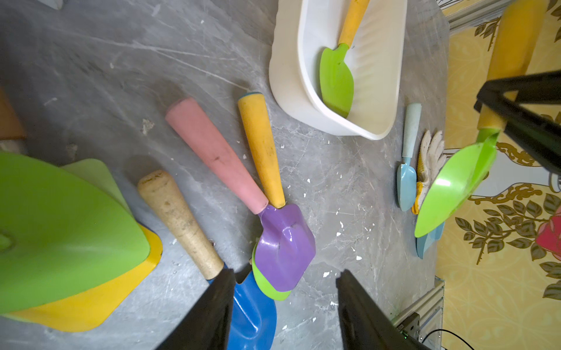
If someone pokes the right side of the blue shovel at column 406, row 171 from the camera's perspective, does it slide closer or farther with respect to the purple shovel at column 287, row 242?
Closer.
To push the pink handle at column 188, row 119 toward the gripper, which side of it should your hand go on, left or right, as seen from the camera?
Left.
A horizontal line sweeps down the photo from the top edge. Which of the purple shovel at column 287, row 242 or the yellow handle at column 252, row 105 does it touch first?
The yellow handle.
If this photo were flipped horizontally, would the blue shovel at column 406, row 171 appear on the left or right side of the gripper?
Left.
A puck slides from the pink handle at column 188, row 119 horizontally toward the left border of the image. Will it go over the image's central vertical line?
No.
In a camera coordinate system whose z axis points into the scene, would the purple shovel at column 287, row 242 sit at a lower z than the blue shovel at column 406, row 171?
Yes.
